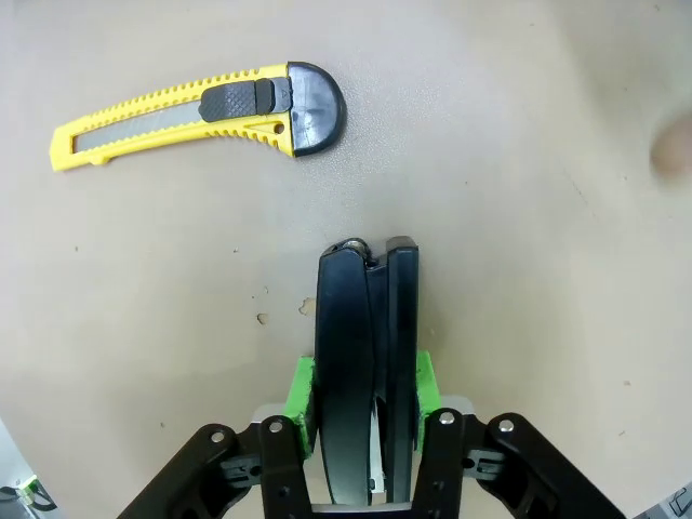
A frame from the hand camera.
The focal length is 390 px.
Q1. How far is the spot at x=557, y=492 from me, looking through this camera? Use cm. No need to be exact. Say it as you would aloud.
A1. Seven centimetres.

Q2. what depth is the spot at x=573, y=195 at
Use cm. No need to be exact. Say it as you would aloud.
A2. Fourteen centimetres.

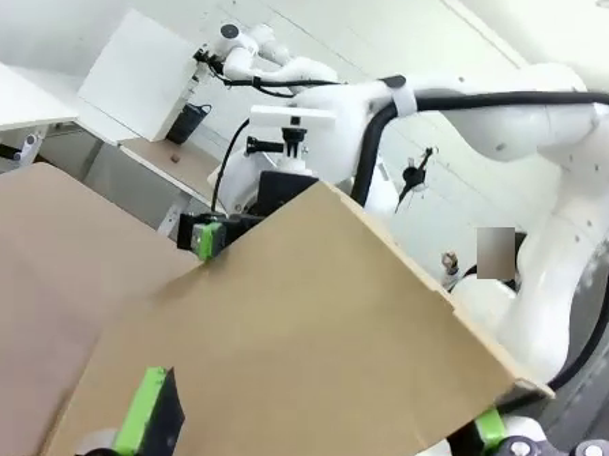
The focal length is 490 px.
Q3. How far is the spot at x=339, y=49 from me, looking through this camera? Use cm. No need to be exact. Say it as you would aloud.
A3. Three hundred nine centimetres.

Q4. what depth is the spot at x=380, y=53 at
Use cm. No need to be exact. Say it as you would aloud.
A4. Three hundred thirteen centimetres.

